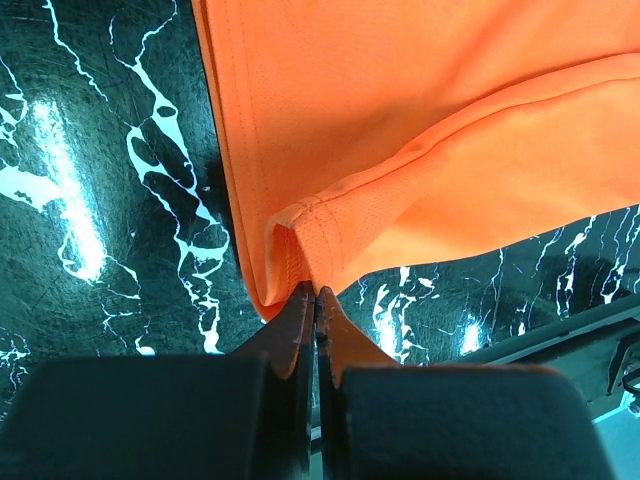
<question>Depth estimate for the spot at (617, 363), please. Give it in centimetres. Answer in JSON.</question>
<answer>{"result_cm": 40}</answer>
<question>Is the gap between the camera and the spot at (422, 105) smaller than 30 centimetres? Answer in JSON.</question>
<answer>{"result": true}</answer>
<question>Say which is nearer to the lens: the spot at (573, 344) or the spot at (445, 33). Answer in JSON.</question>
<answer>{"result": "spot at (445, 33)"}</answer>
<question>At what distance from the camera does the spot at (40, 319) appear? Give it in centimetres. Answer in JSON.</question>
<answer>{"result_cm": 18}</answer>
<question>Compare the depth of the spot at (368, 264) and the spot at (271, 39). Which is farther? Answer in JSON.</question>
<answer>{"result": "spot at (368, 264)"}</answer>
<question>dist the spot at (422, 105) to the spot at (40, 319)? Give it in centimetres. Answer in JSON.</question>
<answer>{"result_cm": 22}</answer>
